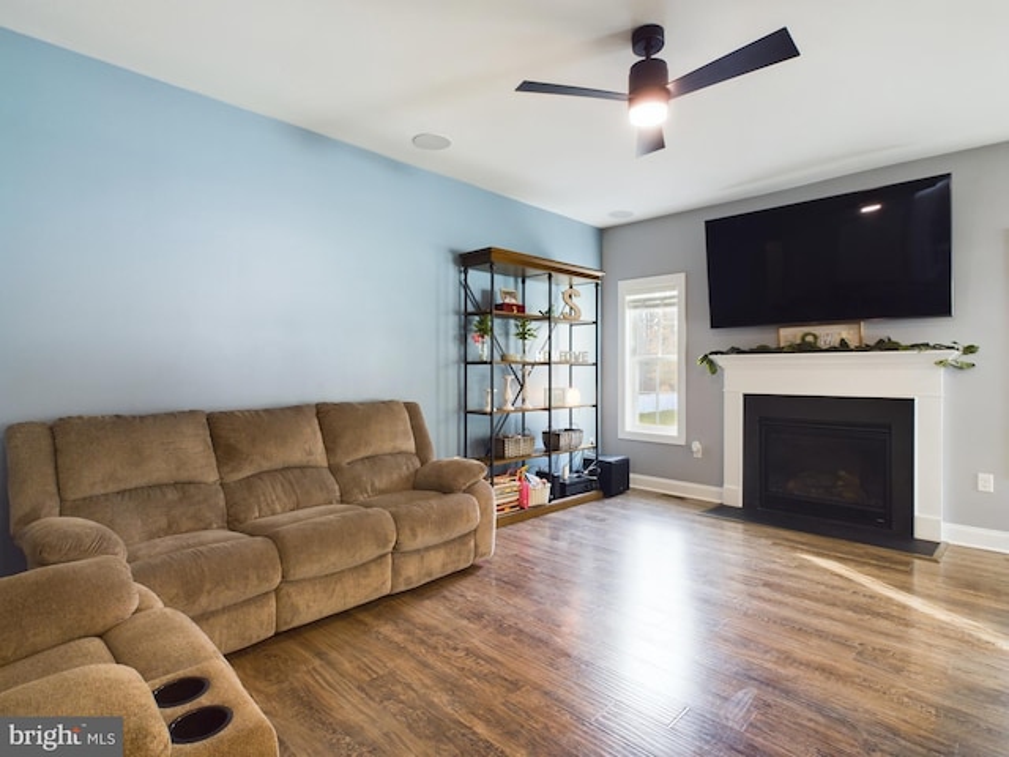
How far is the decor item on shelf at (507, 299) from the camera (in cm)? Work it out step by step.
Edges: (494, 305), (524, 305)
True span ≈ 26.2 cm
Apparent span = 524 − 494 = 30 px
Focal length ≈ 540 px
Distance from the camera = focal length × true span ÷ apparent span = 540 × 26.2 ÷ 30 = 471.6 cm
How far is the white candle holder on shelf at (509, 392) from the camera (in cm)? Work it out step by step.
Edges: (510, 374), (509, 410)
True span ≈ 31.5 cm
Apparent span = √((510 − 509)² + (410 − 374)²) = 36 px
Distance from the camera = focal length × true span ÷ apparent span = 540 × 31.5 ÷ 36 = 472.5 cm
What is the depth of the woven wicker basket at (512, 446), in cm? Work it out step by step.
Edges: (494, 447), (535, 444)
True span ≈ 34.6 cm
Apparent span = √((535 − 494)² + (447 − 444)²) = 41 px
Distance from the camera = focal length × true span ÷ apparent span = 540 × 34.6 ÷ 41 = 455.7 cm
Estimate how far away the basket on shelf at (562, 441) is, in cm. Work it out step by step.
Edges: (542, 440), (582, 439)
True span ≈ 37.5 cm
Apparent span = √((582 − 542)² + (440 − 439)²) = 40 px
Distance from the camera = focal length × true span ÷ apparent span = 540 × 37.5 ÷ 40 = 506.2 cm
